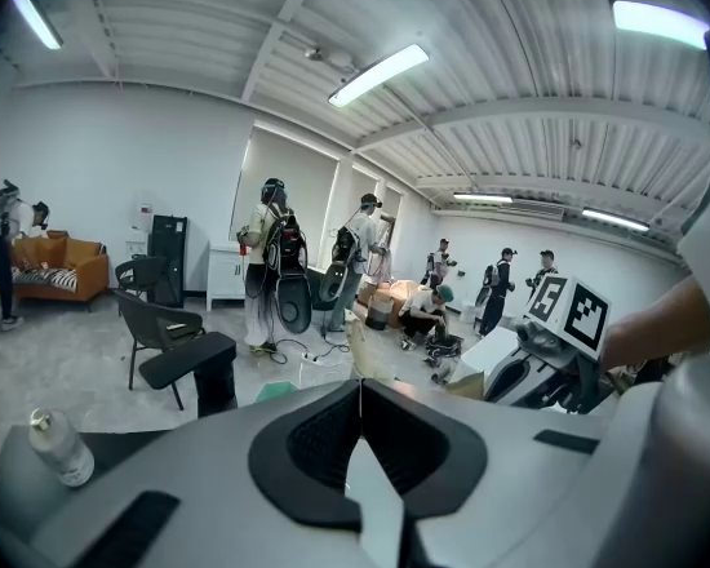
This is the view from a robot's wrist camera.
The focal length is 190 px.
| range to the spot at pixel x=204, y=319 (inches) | 70 |
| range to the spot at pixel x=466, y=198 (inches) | 133 |
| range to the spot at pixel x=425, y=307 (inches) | 93 |
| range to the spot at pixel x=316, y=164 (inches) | 115 |
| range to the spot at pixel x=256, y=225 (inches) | 51 |
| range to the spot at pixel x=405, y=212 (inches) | 172 |
